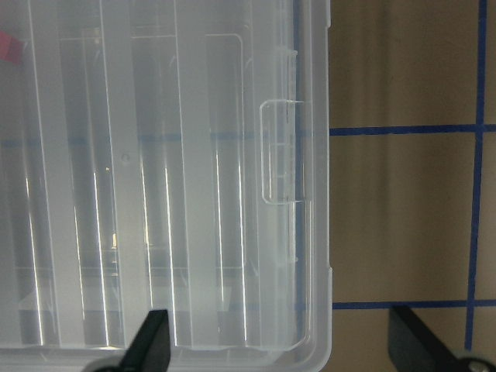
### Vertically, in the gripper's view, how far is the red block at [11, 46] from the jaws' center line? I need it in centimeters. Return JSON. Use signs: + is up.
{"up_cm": 16.3}

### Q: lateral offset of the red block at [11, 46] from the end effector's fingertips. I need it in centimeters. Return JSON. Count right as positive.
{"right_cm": -22.5}

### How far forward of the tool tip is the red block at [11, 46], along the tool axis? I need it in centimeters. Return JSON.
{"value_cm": 17.7}

